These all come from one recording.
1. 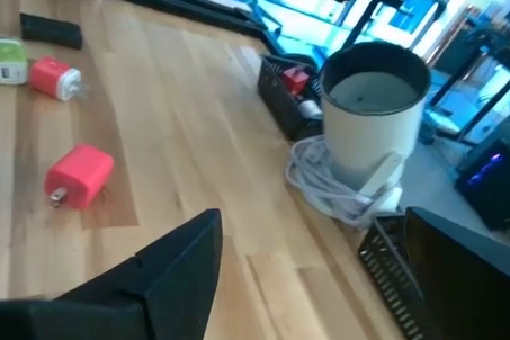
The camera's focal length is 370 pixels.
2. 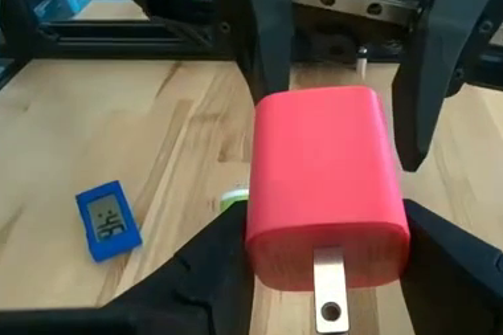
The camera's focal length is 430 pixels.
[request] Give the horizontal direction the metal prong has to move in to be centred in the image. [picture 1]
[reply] right
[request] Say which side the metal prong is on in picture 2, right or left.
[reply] right
